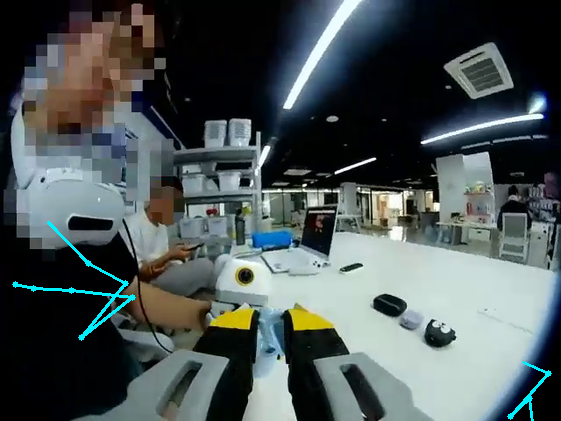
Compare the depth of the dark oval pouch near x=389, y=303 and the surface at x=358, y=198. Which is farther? The surface at x=358, y=198 is more distant.
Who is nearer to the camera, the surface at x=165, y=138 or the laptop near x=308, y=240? The laptop near x=308, y=240 is the nearer one.
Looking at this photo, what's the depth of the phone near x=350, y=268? Close to 2.1 ft.
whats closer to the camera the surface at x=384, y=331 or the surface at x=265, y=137 the surface at x=384, y=331
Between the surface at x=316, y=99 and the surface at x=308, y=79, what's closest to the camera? Going with the surface at x=308, y=79.
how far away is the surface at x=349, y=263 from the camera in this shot Approximately 2.4 ft.
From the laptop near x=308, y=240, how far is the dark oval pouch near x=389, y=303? Around 2.1 ft, point to point.
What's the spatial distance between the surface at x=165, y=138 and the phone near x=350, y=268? approx 10.3 ft
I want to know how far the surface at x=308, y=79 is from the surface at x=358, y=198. Somewhere around 14.3 ft.
